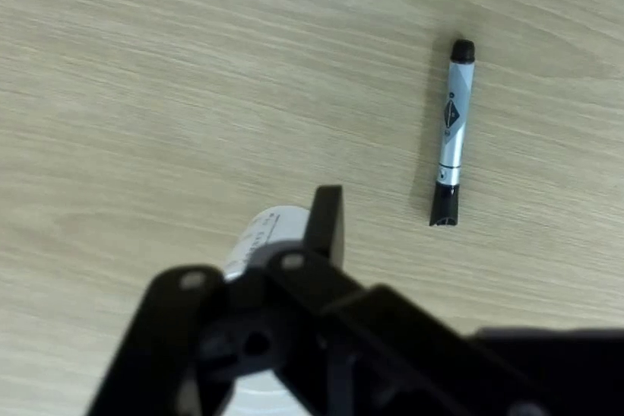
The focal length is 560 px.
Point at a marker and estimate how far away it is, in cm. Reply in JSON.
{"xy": [461, 55], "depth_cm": 35.3}
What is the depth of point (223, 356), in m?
0.112
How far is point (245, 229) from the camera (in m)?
0.410
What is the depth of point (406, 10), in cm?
35.3
